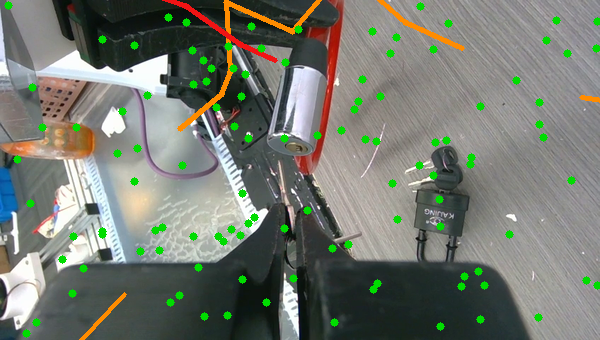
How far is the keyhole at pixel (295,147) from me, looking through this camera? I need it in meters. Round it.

Approx. 0.15 m

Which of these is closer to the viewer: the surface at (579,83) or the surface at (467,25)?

The surface at (579,83)

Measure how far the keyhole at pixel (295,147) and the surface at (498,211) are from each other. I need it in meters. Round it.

Approx. 0.31 m

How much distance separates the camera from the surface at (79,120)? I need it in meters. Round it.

Approx. 0.77 m

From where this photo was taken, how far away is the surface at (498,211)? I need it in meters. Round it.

Approx. 0.35 m

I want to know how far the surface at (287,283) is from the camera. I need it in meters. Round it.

Approx. 0.12 m

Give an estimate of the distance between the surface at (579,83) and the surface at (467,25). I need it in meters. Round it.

Approx. 0.13 m

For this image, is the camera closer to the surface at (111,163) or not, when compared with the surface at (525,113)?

No

